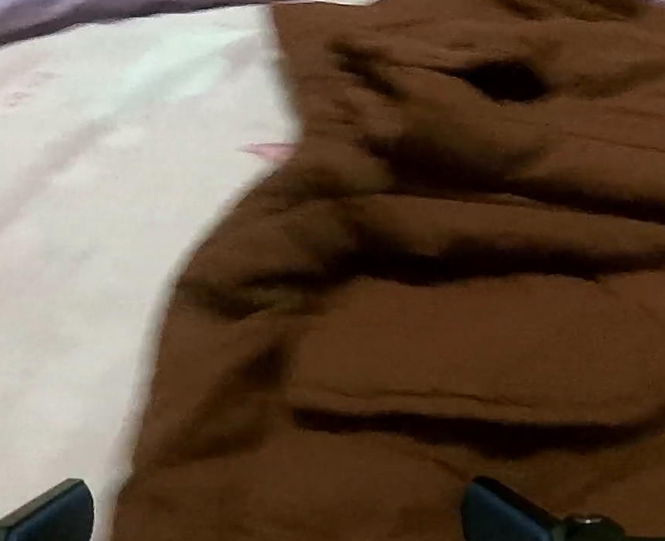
Between pixel (334, 246) and pixel (570, 317), the one that lies farther from the camera is pixel (334, 246).
The camera is separated from pixel (492, 505) by 115 mm.
The range from the camera to pixel (133, 492) is 135 mm.
The z-distance from the camera to pixel (314, 161) is 205 mm.
The estimated depth of pixel (391, 403) from the camera is 151 mm.
